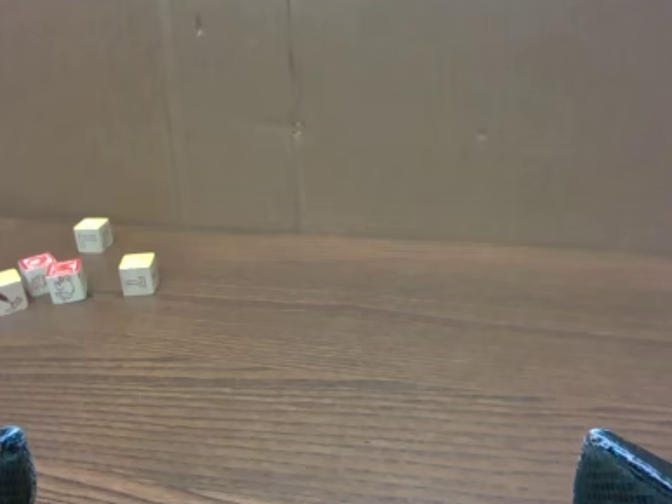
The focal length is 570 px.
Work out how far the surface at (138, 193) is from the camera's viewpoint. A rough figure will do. About 0.68 m from the camera.
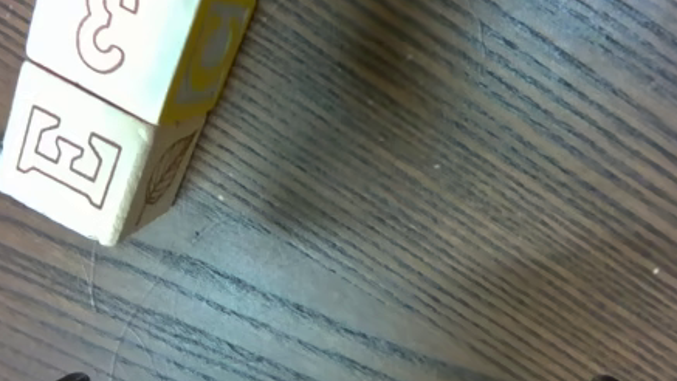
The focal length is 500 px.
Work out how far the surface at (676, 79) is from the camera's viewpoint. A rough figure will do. About 0.11 m from the camera.
